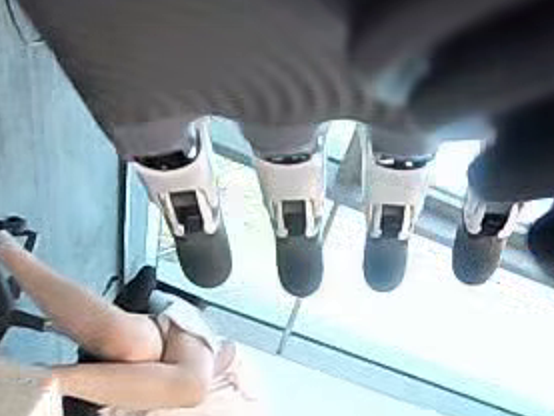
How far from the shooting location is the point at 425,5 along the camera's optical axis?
0.062 meters

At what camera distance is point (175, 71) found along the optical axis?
90 mm

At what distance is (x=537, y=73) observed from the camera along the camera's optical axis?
0.060 m

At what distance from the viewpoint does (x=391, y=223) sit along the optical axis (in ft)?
0.500

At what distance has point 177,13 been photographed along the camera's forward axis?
81 millimetres

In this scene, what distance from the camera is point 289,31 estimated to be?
78 mm

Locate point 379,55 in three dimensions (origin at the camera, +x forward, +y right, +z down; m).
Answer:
(0.071, 0.012, -0.017)

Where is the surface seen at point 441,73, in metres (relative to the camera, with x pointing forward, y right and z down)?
(0.068, 0.018, -0.015)

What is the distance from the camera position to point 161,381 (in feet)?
4.691

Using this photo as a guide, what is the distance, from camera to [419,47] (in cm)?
6.7

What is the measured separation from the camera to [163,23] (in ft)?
0.272

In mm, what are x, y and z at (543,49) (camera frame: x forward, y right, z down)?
(59, 26, -16)
